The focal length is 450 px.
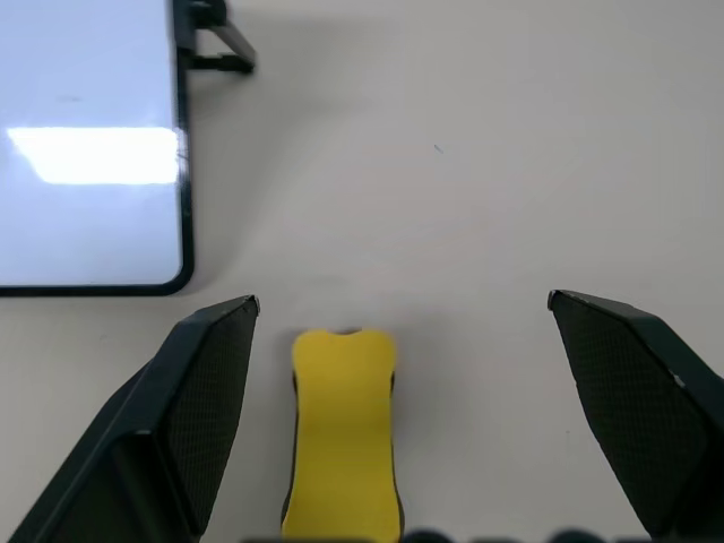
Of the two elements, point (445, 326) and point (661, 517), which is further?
point (445, 326)

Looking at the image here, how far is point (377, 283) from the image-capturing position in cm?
18.0

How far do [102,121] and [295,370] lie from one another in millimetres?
113

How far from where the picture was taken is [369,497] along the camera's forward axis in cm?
14.2

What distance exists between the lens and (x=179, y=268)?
0.17 metres

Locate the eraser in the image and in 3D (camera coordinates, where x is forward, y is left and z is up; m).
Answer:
(343, 429), at (0.148, 0.005, -0.052)

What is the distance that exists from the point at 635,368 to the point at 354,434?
0.10 metres

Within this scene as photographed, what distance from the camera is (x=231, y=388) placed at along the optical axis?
3.29 inches

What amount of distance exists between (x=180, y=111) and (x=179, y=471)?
0.14 metres

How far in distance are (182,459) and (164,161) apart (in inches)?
4.94

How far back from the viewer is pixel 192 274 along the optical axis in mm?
173

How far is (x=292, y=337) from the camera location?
172 millimetres

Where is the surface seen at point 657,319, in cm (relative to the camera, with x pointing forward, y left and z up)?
(7.4, -5.0, -0.8)

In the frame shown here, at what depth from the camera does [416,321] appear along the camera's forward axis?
0.17 metres

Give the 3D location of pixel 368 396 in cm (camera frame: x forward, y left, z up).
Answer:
(15.2, -0.4, -4.2)

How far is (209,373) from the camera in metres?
0.07

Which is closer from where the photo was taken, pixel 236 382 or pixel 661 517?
pixel 661 517
